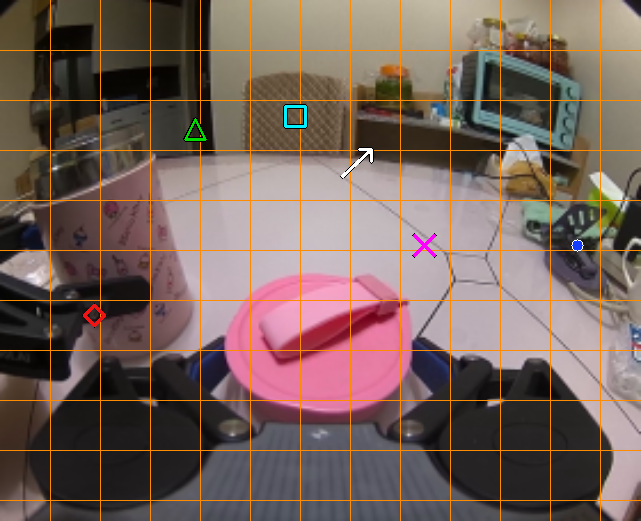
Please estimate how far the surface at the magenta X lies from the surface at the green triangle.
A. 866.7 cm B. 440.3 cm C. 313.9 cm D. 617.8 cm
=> C
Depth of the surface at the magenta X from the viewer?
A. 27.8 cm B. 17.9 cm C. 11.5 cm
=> A
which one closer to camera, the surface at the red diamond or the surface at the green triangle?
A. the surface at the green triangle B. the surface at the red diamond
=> B
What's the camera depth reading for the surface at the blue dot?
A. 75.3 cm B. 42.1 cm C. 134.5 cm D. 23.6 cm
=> D
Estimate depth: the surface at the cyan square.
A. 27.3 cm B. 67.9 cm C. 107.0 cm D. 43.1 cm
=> C
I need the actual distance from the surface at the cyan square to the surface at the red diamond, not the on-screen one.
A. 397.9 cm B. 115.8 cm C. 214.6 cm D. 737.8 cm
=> B
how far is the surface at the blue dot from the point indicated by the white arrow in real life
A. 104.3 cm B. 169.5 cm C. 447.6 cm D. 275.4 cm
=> A
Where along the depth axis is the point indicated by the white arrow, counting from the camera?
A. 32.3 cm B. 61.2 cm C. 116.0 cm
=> C
